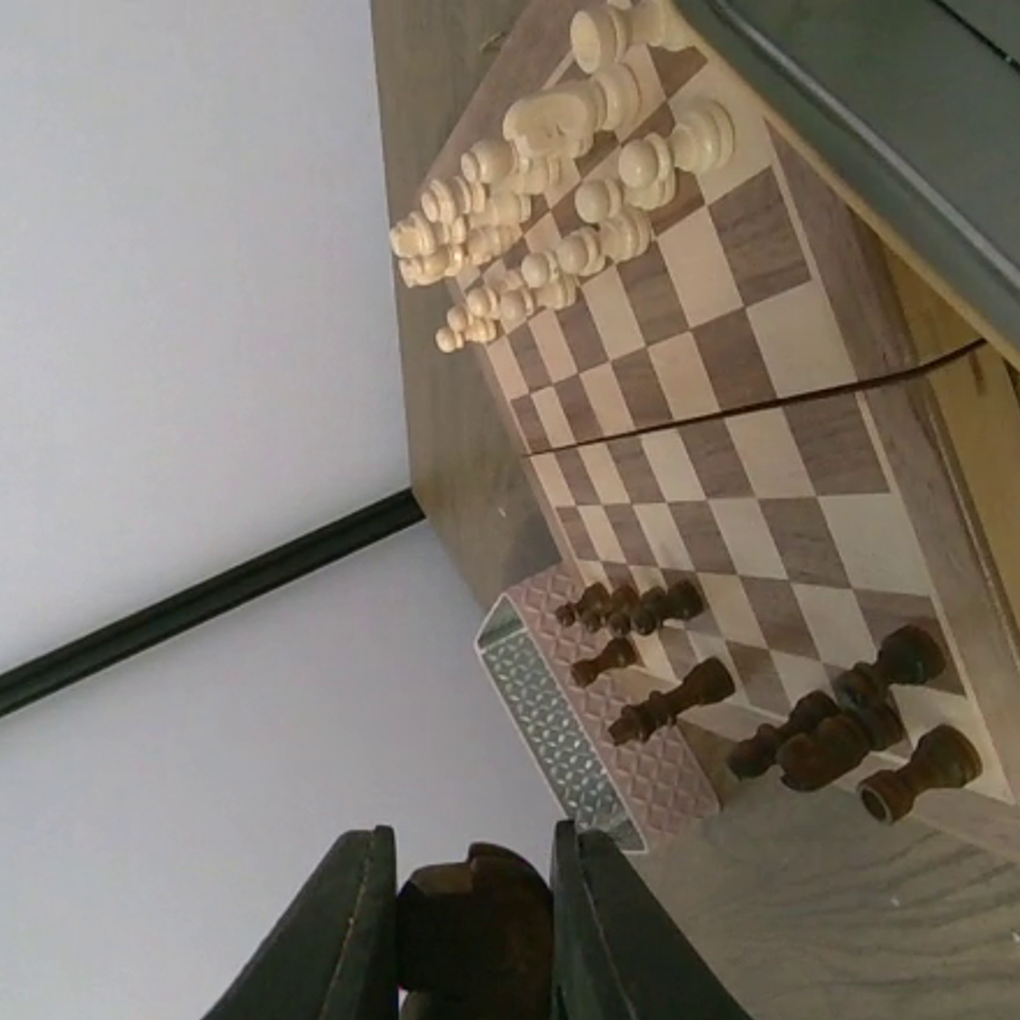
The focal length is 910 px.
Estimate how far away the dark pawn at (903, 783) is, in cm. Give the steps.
Physical span ≈ 3.3 cm
Edges: (865, 807), (970, 744)
Apparent span = √((970 - 865)² + (807 - 744)²) = 122 px
Depth = focal length · physical span / apparent span = 910 · 3.3 / 122 = 24.6 cm
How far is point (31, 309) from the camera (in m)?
0.557
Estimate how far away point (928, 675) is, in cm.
24.5
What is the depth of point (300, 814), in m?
0.834
